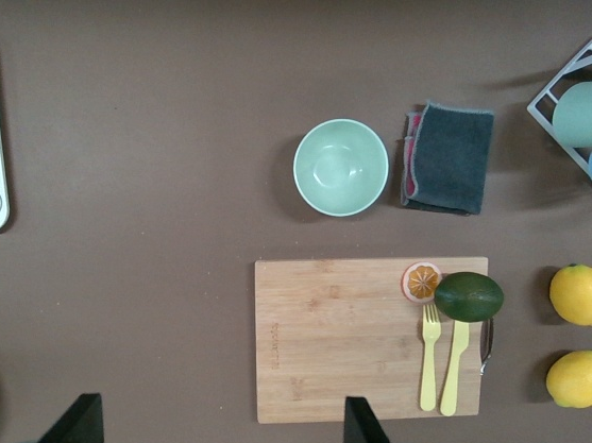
<question>How wide is the orange slice where the fingers would close on it? In millimetres, please.</question>
<answer>47 millimeters</answer>
<question>Please tell me the depth of the wooden cutting board as seen from the camera. In millimetres, please.</question>
<answer>580 millimeters</answer>
<question>From the camera, how far is the orange slice? In millimetres, please.</question>
<answer>570 millimeters</answer>
